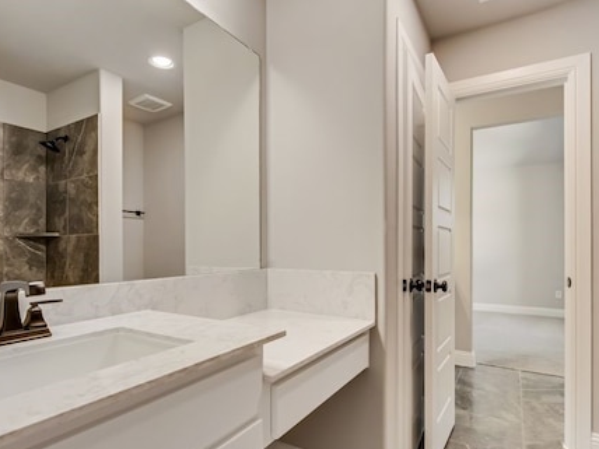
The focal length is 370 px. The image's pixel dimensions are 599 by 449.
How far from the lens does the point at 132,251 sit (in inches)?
50.1

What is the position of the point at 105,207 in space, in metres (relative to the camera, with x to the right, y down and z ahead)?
(-0.63, -0.05, 1.20)

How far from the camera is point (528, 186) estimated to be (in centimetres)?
566

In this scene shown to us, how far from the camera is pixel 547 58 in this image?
2082 mm

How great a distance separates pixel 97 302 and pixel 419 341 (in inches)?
62.9

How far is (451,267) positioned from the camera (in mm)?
2123

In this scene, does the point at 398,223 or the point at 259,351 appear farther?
the point at 398,223

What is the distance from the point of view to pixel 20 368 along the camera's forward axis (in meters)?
0.82

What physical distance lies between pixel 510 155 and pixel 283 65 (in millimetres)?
4560

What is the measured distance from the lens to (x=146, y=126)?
4.40 feet

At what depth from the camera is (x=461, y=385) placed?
276cm

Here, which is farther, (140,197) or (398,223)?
(398,223)

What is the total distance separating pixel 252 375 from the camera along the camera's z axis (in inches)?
34.1

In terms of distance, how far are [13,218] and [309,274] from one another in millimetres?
1090

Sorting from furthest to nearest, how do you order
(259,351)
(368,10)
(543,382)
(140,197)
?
(543,382)
(368,10)
(140,197)
(259,351)

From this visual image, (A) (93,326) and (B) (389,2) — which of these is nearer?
(A) (93,326)

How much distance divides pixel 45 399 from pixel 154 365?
18 centimetres

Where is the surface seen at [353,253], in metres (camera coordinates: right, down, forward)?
(0.23, 0.13, 1.57)

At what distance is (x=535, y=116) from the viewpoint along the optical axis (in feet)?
10.1

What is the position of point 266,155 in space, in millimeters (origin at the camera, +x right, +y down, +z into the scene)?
(-161, -331, 1841)

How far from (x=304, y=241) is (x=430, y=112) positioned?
85 centimetres

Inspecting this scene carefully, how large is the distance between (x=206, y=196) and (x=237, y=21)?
802 millimetres

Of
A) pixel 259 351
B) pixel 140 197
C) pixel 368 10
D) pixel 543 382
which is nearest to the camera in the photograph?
pixel 259 351
